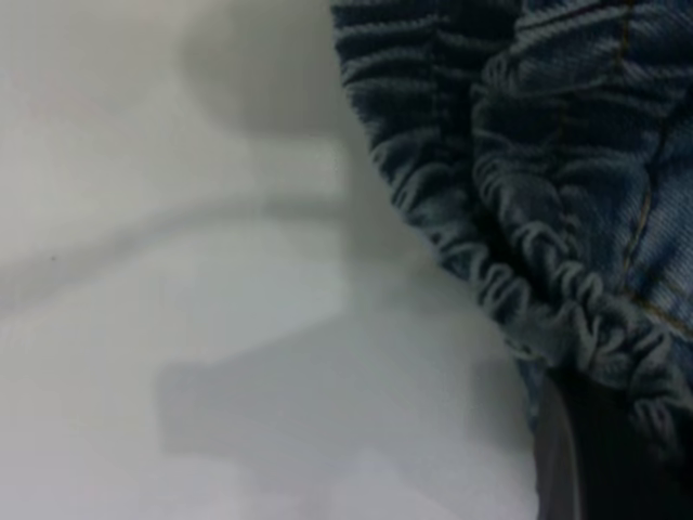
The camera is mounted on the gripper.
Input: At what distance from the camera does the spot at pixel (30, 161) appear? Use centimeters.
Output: 13.8
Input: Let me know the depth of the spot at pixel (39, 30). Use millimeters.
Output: 135
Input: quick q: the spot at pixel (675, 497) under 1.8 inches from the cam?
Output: no
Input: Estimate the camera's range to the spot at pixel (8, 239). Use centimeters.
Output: 13.9
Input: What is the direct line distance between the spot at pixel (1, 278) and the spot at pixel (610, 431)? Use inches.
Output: 4.8
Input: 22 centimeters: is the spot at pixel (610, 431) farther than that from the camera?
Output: no
